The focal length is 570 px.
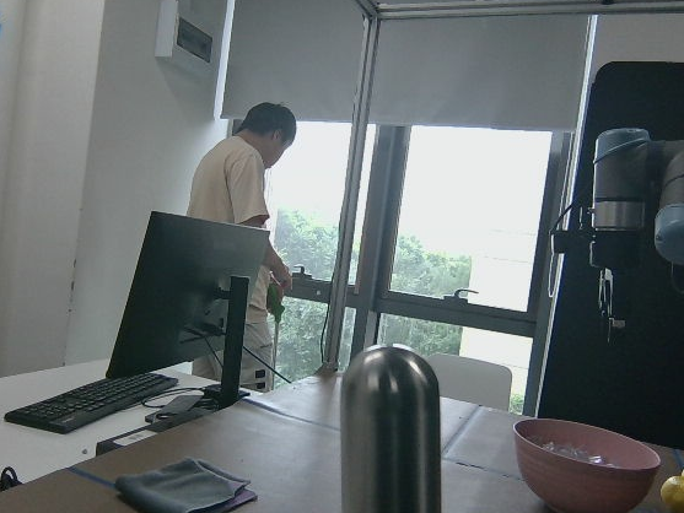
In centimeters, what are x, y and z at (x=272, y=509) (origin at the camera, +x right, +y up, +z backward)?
(-8.6, -31.1, -69.4)

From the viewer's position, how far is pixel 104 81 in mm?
2265

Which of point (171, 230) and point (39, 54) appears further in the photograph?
point (39, 54)

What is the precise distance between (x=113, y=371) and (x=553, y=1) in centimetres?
118.6

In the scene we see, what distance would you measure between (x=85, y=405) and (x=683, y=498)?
3.691 ft

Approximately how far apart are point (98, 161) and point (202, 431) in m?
1.672

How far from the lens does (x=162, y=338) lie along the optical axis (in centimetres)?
115.1

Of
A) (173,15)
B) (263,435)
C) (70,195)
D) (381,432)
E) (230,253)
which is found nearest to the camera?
(381,432)

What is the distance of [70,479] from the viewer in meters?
0.711

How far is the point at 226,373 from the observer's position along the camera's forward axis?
4.166 feet

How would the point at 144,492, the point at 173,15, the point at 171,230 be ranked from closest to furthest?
the point at 144,492 → the point at 171,230 → the point at 173,15

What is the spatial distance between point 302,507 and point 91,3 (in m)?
2.164

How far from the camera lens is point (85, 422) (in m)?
1.162

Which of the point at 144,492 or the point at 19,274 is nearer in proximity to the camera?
the point at 144,492

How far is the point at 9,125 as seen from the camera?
7.556 ft

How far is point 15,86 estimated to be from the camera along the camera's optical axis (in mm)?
2297

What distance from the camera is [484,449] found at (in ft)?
3.289

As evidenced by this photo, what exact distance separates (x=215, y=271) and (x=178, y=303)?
0.425 feet

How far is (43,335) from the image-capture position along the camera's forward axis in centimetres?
226.9

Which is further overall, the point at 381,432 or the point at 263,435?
the point at 263,435

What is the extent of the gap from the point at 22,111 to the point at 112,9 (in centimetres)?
53.7

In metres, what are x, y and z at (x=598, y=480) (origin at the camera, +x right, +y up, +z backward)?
(0.325, -0.284, -0.711)

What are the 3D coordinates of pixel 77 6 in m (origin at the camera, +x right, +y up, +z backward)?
(-1.011, 0.957, -2.224)
